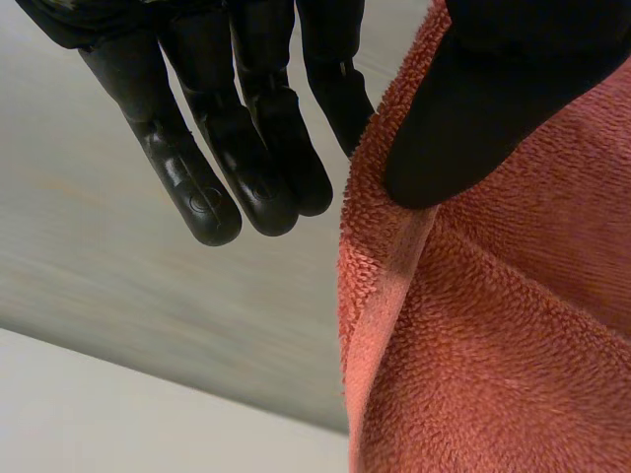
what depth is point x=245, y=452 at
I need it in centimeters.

approximately 53.9cm

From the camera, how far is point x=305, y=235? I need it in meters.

approximately 0.610m

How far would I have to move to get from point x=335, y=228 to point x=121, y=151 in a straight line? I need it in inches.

approximately 13.2in

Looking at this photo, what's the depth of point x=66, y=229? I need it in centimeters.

approximately 55.5cm

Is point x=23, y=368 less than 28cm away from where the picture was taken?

no

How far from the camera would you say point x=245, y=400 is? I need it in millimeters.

approximately 619mm

